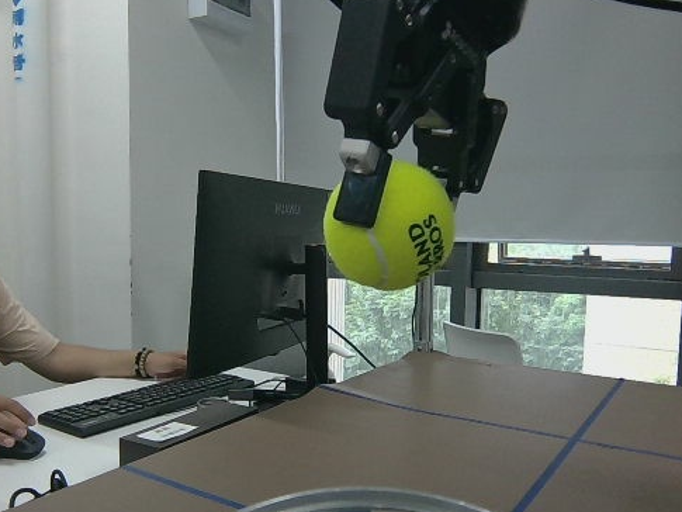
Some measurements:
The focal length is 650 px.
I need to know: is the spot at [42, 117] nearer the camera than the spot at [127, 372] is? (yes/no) No.
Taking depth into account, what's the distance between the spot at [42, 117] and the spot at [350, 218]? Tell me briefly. Looks like 233 centimetres.
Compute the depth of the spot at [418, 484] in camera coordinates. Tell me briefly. Depth: 68 centimetres.
